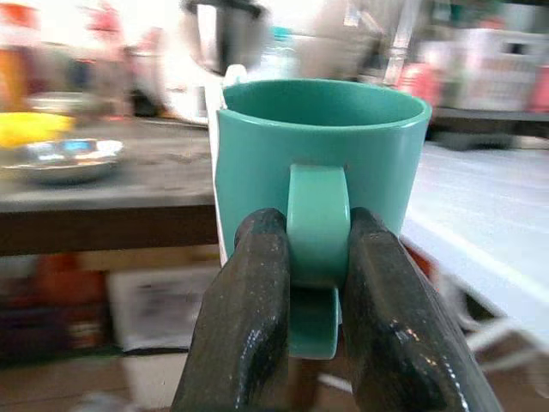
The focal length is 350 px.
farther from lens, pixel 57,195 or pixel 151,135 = pixel 151,135
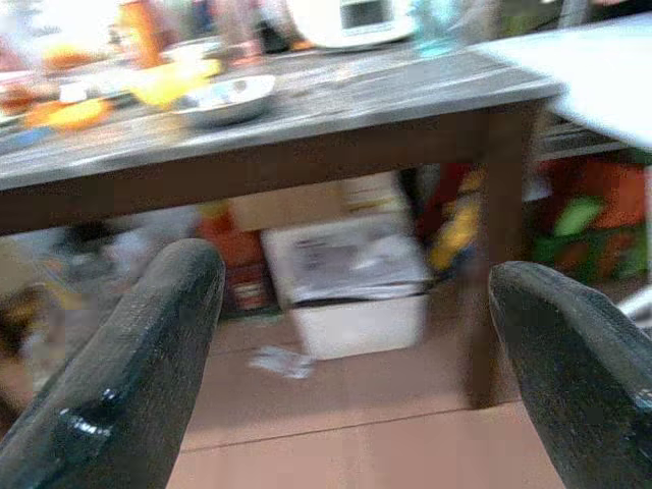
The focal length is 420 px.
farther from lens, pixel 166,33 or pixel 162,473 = pixel 166,33
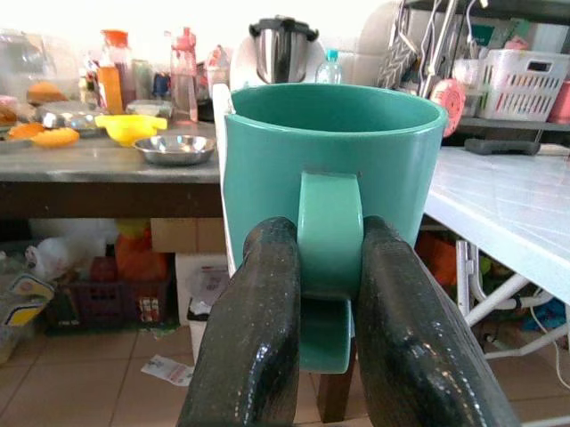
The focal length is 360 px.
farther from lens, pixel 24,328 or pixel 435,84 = pixel 24,328
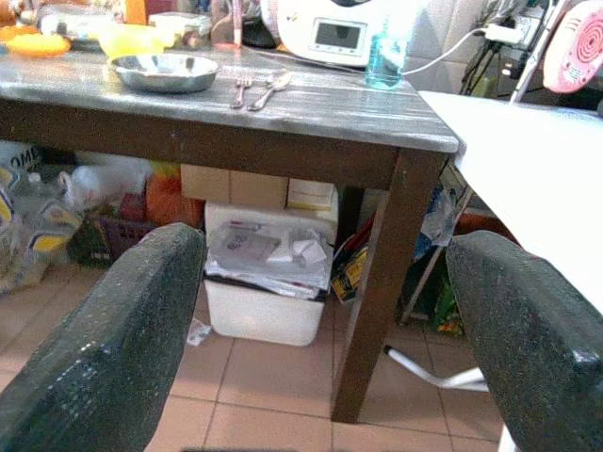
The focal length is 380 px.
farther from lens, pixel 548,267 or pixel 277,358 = pixel 277,358
